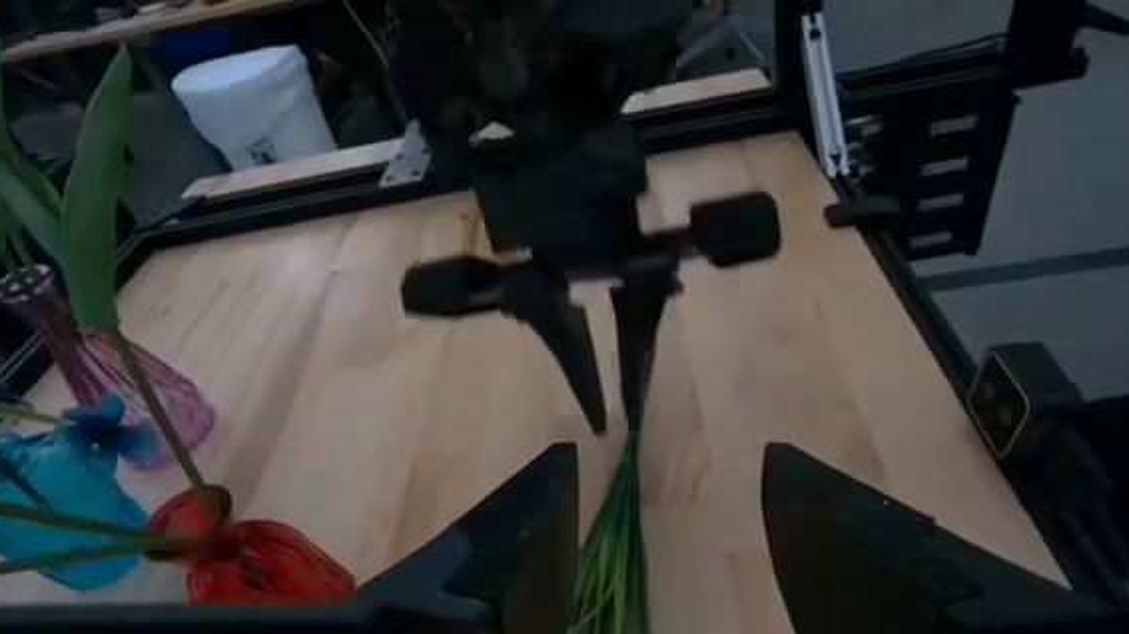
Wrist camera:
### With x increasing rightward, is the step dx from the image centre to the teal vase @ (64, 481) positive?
no

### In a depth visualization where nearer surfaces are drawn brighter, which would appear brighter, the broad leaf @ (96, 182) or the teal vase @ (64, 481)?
the broad leaf

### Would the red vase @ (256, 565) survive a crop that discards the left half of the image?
no

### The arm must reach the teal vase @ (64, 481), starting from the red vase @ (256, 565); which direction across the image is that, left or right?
left

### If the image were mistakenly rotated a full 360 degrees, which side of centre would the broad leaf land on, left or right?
left

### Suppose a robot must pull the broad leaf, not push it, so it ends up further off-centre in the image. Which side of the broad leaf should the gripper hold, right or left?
left

